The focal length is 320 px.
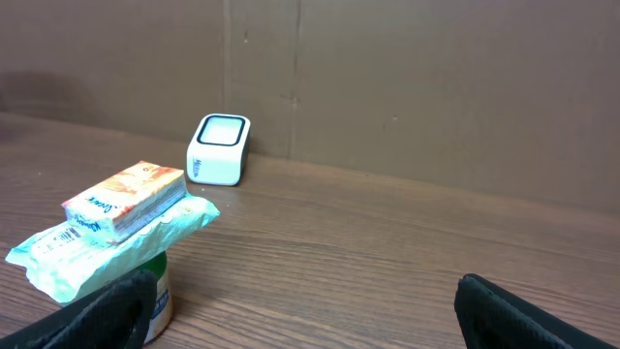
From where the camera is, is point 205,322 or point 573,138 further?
point 573,138

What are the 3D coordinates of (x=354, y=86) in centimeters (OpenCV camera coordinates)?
(8.5, -15.5, 56.6)

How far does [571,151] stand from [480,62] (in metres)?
0.22

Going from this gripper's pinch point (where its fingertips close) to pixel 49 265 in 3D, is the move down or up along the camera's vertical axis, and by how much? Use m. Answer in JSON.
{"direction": "down", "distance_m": 0.025}

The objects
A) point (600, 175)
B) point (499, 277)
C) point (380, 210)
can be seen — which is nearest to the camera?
point (499, 277)

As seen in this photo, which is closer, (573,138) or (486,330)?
(486,330)

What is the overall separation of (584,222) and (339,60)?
486mm

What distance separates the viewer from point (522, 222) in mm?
492

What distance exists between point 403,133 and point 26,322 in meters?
0.56

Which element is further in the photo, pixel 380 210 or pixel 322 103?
pixel 322 103

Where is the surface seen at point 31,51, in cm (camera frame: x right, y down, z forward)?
(-62.8, -27.6, 71.1)

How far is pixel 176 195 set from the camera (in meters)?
0.26

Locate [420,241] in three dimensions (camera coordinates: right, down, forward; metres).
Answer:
(0.154, 0.093, 0.425)

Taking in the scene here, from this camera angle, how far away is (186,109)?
2.185 ft

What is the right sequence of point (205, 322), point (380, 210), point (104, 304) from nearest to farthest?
point (104, 304)
point (205, 322)
point (380, 210)

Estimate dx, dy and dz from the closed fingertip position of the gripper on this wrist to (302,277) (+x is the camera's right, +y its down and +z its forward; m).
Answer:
(-0.005, 0.081, 0.253)

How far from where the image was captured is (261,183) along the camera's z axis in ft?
1.77

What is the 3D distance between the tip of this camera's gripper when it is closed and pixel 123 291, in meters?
0.05

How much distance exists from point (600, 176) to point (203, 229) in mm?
644

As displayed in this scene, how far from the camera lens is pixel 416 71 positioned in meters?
0.53

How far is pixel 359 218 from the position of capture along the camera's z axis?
18.34 inches

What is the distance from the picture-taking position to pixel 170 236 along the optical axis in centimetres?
24.9

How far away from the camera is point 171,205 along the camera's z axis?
0.26m

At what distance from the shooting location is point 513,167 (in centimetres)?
55.2

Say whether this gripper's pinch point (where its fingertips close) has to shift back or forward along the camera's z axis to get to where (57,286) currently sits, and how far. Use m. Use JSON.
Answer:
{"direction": "forward", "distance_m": 0.099}

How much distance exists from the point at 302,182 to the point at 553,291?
1.222 feet

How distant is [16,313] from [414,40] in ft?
1.98
